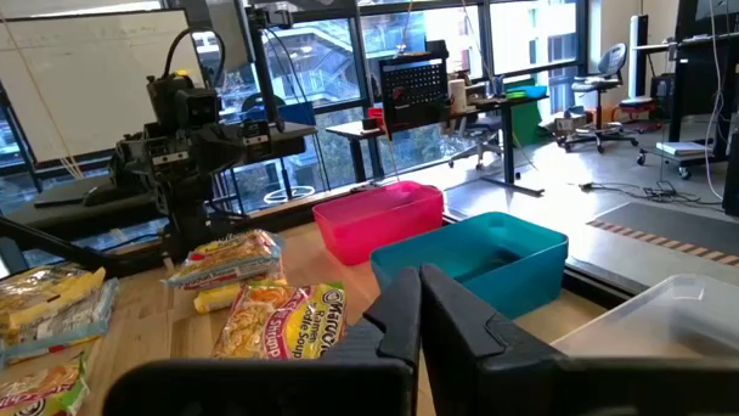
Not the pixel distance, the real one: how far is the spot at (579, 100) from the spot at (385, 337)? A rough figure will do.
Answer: The direct distance between the spot at (579, 100) and the spot at (385, 337) works out to 5.5 m.
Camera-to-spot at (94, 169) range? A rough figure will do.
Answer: The spot at (94, 169) is at a depth of 2.8 m.
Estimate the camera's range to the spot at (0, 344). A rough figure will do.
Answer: The spot at (0, 344) has a depth from the camera of 0.5 m.
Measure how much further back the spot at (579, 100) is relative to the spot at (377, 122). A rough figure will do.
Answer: Along the depth axis, the spot at (579, 100) lies beyond the spot at (377, 122) by 2.1 m.
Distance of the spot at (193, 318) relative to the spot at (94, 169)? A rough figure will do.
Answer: A string stretched from the spot at (94, 169) to the spot at (193, 318) would measure 2.8 m.
